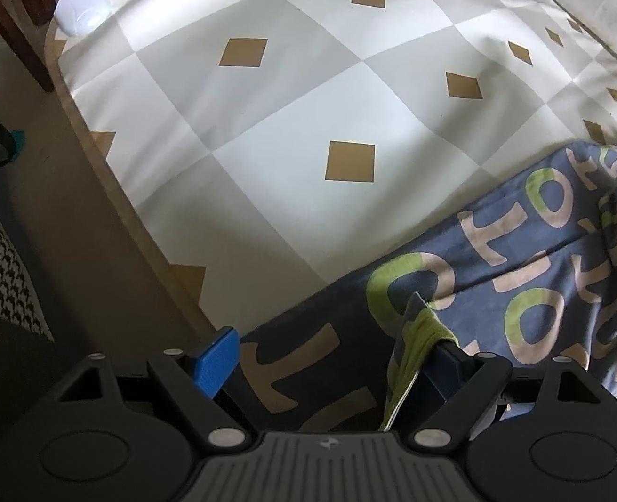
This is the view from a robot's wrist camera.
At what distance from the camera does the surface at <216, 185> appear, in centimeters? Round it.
approximately 30 cm
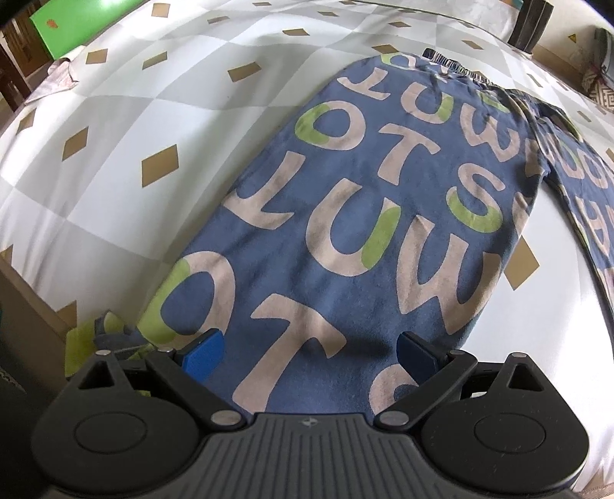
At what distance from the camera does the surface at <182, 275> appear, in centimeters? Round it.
approximately 17 cm
